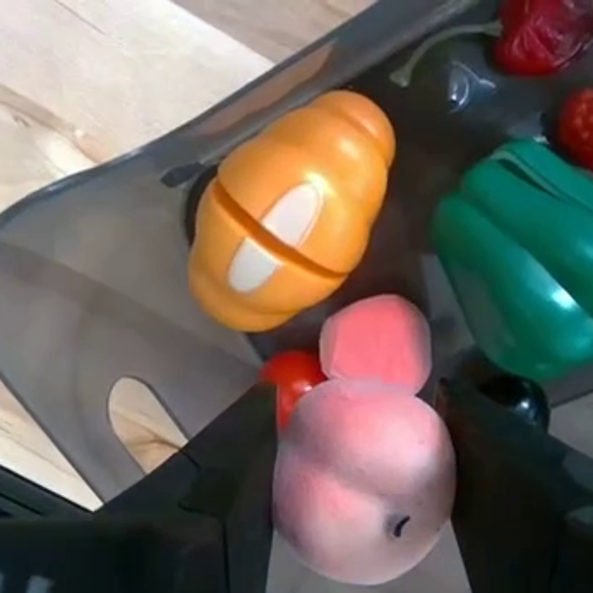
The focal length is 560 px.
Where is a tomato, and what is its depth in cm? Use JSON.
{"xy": [290, 371], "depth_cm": 16.2}
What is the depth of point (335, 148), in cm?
13.2
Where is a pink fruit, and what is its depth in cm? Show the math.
Position in the image: (365, 461)
Opposite edges: (347, 582), (380, 384)
Size in pixels = √((380 - 347)² + (582 - 384)²) = 201 px
True size ≈ 3.2 cm
Depth = focal length × true size / size in pixels = 560 × 3.2 / 201 = 8.9 cm
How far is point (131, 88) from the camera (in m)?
0.160
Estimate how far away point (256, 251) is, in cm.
13.2
